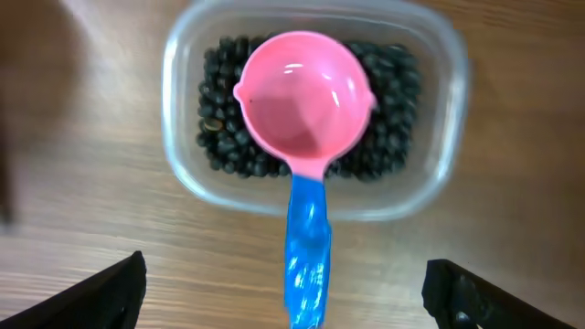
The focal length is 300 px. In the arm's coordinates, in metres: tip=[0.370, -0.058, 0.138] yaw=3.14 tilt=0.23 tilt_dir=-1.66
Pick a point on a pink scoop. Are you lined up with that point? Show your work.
Pink scoop: at (306, 100)
Going straight down, the gripper lands at: (287, 200)
Offset right in the picture ≈ 0.012 m
Offset up in the picture ≈ 0.055 m
Picture right, in the arm's axes = (cos(yaw), sin(yaw)) = (cos(3.14), sin(3.14)) = (-1.000, 0.002)
Picture up, in the arm's axes = (-sin(yaw), cos(yaw)) = (-0.002, -1.000)
Move = offset right × picture right + offset up × picture up = 0.012 × (-1.000, 0.002) + 0.055 × (-0.002, -1.000) = (-0.012, -0.055) m
Goal = tip + move = (0.370, -0.058) + (-0.012, -0.055) = (0.358, -0.113) m
Length of the move = √((-0.012)² + (-0.055)²) = 0.056 m
Lined up (within 0.02 m)? 0.056 ≥ 0.02, so no
